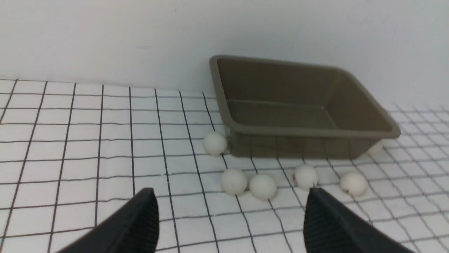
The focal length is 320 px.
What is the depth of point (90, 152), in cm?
47.9
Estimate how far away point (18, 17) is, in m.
0.52
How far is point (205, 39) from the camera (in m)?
0.60
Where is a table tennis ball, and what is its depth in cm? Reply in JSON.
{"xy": [262, 183], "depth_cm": 45.8}
